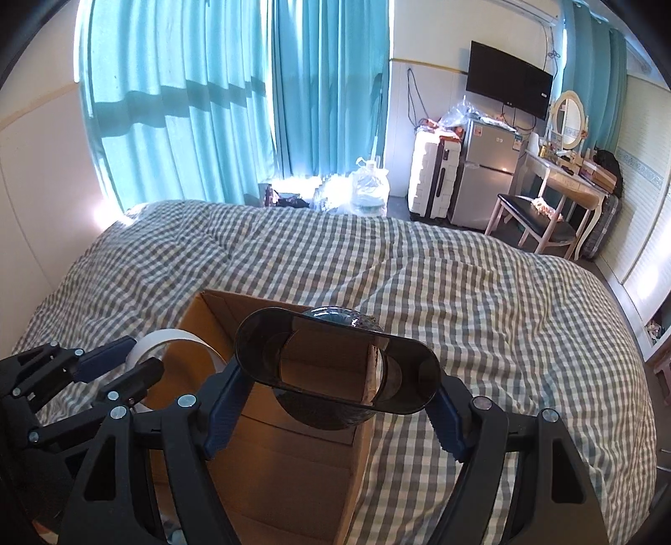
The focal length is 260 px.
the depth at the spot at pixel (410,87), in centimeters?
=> 145.5 centimeters.
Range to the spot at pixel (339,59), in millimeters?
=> 1426 millimeters.
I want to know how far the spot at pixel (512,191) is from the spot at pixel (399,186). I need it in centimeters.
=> 95.0 centimeters.
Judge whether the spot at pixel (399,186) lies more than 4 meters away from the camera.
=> No.
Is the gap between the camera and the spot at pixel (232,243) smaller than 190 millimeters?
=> No.
